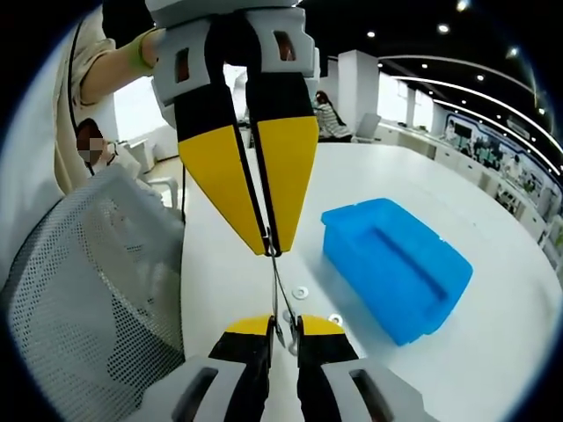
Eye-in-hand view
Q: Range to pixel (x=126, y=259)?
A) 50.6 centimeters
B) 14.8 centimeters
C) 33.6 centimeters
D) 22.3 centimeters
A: B
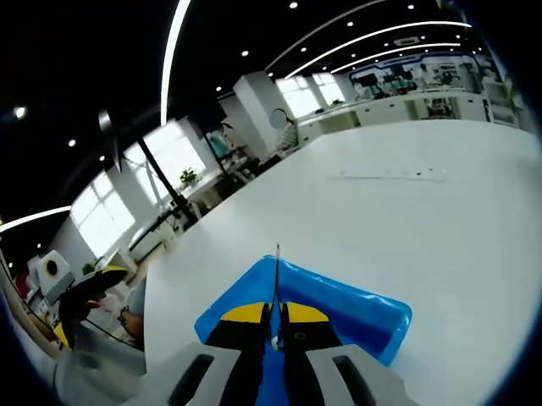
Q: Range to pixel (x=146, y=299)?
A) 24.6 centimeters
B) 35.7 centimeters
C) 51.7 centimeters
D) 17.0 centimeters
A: B
